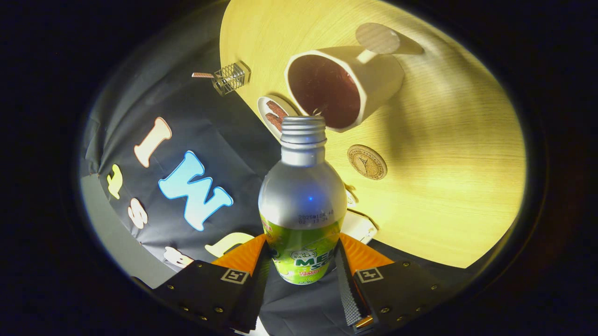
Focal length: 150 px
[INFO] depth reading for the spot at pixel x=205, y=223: 24in
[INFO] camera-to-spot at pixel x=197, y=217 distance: 23in
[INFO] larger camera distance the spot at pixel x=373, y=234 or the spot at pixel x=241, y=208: the spot at pixel x=241, y=208
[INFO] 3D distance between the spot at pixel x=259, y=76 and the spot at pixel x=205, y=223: 30in
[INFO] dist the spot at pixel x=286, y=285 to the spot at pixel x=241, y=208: 28in
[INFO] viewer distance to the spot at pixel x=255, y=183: 26in
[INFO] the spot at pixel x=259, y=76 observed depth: 13in
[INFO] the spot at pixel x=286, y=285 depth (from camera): 30in
